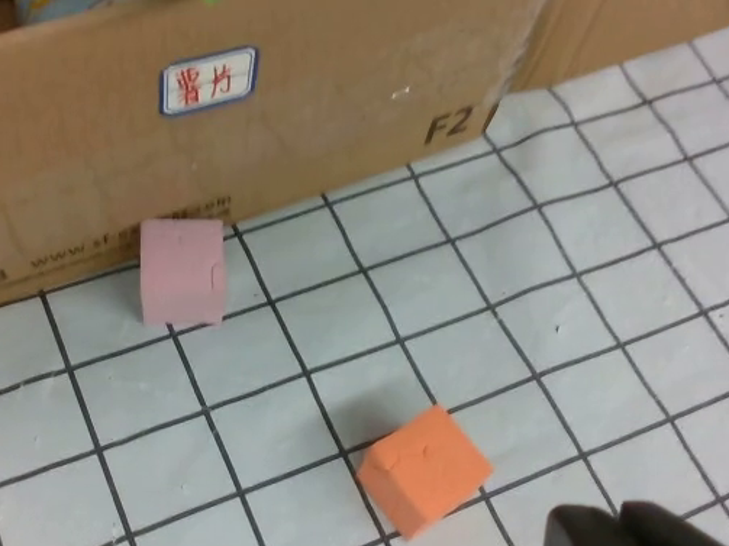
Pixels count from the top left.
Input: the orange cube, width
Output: Around 1.8 in
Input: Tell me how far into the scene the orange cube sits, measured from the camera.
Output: Around 13.1 in
